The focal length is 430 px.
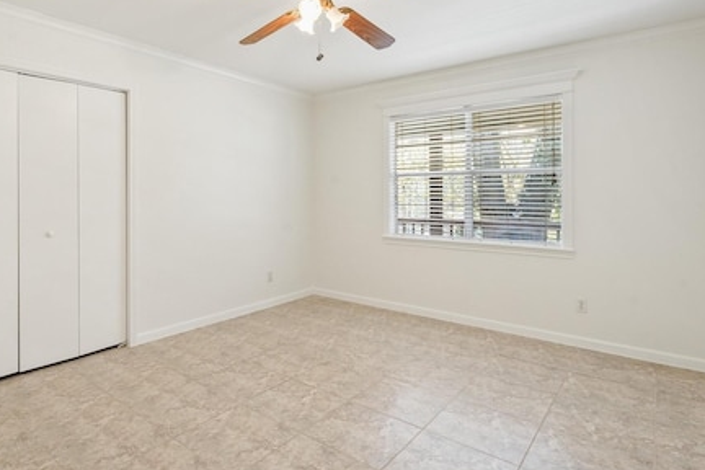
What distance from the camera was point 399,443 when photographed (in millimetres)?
2285

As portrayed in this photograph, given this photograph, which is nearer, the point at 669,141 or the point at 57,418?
the point at 57,418

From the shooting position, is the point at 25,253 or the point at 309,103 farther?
the point at 309,103

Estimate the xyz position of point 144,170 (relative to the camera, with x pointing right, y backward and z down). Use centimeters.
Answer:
(-173, -331, -54)

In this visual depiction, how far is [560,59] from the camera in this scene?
3693 millimetres

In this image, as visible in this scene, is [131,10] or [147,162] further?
[147,162]

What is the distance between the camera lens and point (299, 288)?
5.08 meters

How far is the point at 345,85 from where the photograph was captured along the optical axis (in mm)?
4656

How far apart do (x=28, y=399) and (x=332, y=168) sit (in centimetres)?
357

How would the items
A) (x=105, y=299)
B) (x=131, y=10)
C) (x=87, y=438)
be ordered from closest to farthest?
1. (x=87, y=438)
2. (x=131, y=10)
3. (x=105, y=299)

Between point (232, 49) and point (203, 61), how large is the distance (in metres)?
0.44

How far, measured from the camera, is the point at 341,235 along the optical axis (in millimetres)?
5018

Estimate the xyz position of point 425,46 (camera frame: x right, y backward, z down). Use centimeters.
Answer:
(56, -347, -154)

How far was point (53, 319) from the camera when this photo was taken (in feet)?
9.35

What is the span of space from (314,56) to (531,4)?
1657 millimetres

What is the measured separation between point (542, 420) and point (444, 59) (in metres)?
2.86

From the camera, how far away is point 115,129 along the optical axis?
3.09 m

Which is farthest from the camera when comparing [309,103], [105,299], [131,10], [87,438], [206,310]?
[309,103]

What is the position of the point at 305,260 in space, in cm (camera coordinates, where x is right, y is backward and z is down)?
(-59, -515, 28)

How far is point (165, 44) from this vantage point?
318 cm

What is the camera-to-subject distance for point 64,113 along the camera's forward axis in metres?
2.76

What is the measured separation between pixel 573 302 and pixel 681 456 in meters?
1.56

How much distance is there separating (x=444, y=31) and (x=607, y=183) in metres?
1.73
